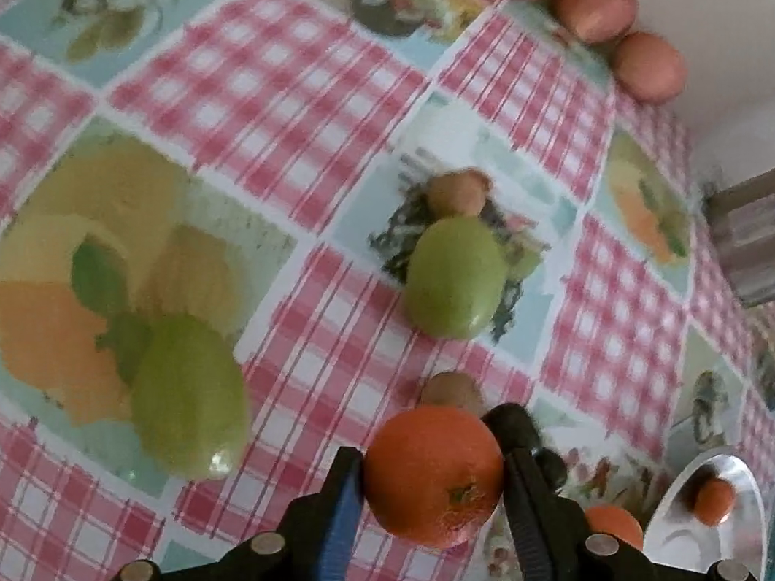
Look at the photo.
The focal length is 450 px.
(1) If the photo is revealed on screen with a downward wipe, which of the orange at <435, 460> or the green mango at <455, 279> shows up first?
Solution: the green mango
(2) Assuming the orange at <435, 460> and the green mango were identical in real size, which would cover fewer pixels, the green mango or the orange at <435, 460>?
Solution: the green mango
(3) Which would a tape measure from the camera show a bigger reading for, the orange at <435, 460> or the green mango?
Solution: the green mango
